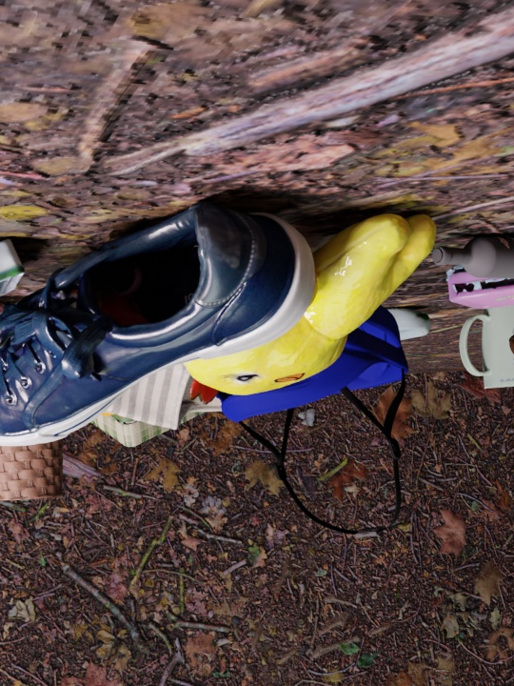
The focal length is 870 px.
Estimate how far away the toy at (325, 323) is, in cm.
58.6
